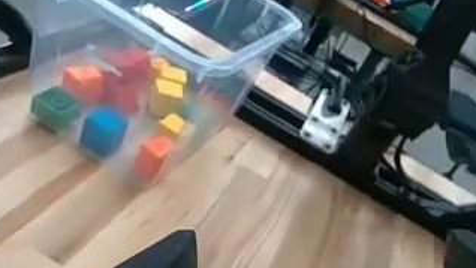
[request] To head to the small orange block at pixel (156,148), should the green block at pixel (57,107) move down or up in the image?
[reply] Down
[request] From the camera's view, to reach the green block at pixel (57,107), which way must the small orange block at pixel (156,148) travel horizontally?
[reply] Left
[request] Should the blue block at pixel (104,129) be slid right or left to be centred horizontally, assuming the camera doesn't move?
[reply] Right
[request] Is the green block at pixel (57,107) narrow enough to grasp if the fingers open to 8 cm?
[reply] Yes
